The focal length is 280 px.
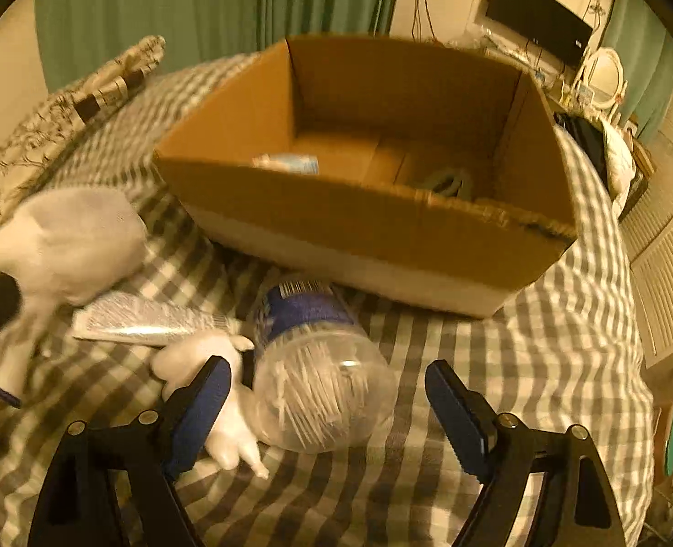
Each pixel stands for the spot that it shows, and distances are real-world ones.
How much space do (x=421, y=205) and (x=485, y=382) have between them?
0.10 m

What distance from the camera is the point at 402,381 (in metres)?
0.14

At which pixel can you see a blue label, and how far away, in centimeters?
(306, 310), 12.7 centimeters

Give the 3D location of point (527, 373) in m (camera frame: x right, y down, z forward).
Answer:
(0.102, 0.052, 0.118)

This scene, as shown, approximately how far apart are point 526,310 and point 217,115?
0.25m

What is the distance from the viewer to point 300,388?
110mm

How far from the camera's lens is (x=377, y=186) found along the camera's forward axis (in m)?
0.09

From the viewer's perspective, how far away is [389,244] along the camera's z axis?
0.12m

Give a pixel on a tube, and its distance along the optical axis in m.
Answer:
[145, 320], 0.121 m

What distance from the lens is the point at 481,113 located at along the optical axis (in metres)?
0.20

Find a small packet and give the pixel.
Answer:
[288,163]

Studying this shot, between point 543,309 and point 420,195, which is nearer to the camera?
point 420,195

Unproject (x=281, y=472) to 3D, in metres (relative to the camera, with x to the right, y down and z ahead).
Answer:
(-0.027, 0.100, 0.115)

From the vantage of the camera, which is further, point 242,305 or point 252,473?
point 242,305

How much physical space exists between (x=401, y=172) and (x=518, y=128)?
110 mm

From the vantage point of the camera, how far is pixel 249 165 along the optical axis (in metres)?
0.10

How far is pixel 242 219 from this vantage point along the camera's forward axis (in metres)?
0.14

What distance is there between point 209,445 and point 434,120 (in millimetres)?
291

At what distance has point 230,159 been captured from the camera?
189mm

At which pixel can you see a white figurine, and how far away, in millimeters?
[230, 423], 102 millimeters
